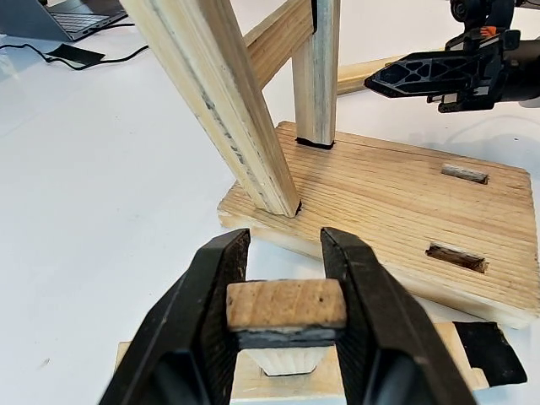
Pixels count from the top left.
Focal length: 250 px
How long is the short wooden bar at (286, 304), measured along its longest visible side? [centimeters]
3.1 centimeters
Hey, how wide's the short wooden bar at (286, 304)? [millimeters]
18 millimeters
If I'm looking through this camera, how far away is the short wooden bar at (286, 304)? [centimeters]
6.6 centimeters
